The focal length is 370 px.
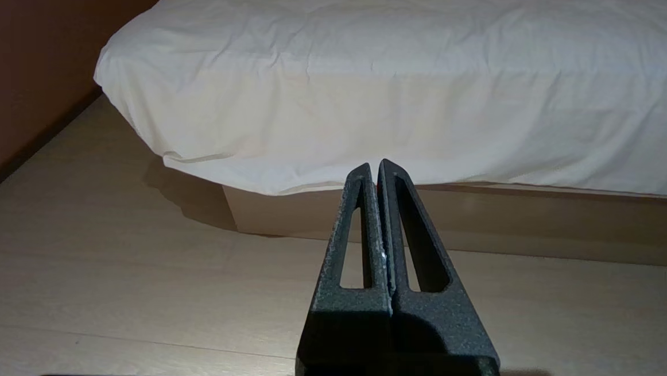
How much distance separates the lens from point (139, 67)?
2.249 feet

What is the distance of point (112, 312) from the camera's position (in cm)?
91.6

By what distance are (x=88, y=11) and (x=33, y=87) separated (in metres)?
0.440

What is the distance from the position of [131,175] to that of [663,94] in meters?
1.373

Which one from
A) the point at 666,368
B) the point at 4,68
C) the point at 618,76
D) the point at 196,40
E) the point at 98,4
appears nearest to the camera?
the point at 618,76

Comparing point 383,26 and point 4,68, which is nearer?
point 383,26

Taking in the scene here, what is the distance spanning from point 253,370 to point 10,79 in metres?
1.284

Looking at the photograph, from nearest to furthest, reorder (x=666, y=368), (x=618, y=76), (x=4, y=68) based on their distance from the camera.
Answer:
(x=618, y=76) → (x=666, y=368) → (x=4, y=68)

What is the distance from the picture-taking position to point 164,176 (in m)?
1.238

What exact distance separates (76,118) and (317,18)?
1.292 m

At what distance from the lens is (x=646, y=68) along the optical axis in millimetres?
566

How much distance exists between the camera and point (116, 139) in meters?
1.383

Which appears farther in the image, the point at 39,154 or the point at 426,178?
the point at 39,154

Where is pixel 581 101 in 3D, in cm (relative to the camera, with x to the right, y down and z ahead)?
(40.5, -14.1, 59.6)

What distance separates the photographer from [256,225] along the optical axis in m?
1.041

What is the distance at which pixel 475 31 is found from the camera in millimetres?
627

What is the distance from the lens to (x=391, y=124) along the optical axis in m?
0.671

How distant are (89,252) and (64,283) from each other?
0.101 meters

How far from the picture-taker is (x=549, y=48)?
0.593 metres

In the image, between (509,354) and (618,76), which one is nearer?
(618,76)

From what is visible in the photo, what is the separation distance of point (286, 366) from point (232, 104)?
21.82 inches

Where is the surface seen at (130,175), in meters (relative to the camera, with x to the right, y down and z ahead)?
(-0.675, -0.042, 1.251)

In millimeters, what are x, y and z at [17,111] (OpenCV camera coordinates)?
(-1095, -266, 1310)
